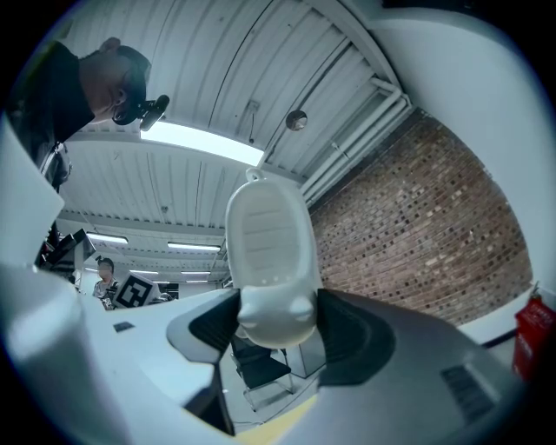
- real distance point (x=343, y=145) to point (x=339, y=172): 1.3 feet
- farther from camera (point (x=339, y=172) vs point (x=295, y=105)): Point (x=339, y=172)
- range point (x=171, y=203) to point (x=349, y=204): 9.2 feet
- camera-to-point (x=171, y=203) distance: 6.1 feet
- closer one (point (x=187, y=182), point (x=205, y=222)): Point (x=187, y=182)
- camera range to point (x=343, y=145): 4.1 feet
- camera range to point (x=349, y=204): 5.2 feet
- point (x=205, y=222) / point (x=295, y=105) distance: 8.5 feet
